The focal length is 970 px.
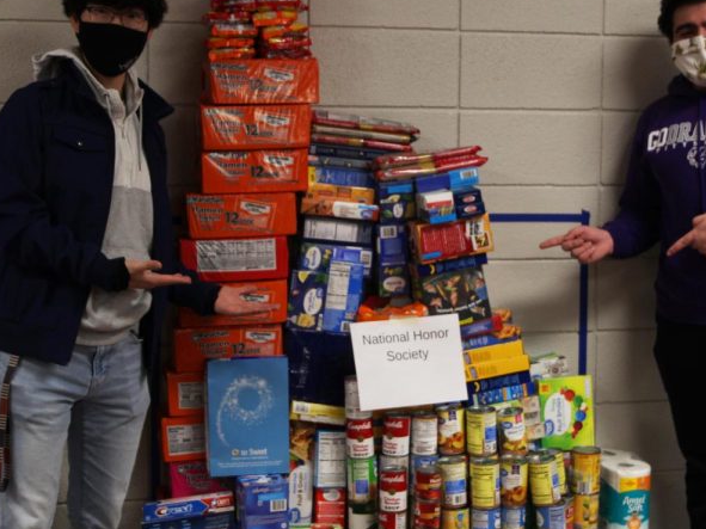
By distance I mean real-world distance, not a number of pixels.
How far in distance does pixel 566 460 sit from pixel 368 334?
2.41 ft

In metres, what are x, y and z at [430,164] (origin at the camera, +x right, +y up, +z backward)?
(0.22, 0.28, -2.74)

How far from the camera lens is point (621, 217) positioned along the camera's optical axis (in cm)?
296

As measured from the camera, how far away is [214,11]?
2.72 meters

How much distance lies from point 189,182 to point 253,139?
32 cm

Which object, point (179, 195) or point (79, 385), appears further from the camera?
point (179, 195)

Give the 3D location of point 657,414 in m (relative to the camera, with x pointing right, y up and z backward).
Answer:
(1.00, -0.50, -3.18)

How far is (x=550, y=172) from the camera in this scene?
10.0 feet

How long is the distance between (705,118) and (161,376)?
1729mm

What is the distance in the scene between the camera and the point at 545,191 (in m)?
3.06

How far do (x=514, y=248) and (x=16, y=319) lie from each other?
152cm

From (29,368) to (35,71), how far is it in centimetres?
71

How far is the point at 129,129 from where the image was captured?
7.99 ft

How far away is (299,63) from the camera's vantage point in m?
2.69

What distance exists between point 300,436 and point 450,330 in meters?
0.52

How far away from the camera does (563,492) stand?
2718 millimetres

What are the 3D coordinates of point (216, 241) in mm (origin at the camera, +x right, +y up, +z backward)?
(-372, 62, -2674)

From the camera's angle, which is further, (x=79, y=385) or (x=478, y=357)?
(x=478, y=357)

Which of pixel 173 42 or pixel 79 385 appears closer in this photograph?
pixel 79 385

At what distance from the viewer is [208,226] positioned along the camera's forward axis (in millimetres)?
2663

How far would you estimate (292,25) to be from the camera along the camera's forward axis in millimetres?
2721
